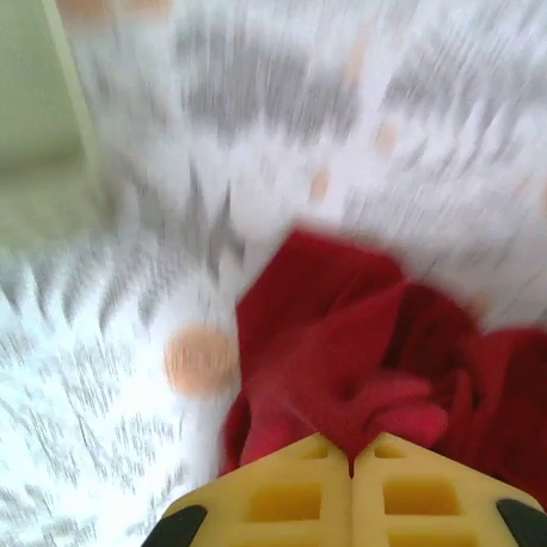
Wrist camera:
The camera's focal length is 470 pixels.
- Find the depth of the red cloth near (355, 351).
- around 9.6in
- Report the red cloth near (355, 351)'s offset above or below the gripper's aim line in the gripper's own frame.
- down 2.7in
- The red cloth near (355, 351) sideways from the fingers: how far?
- right 0.2in
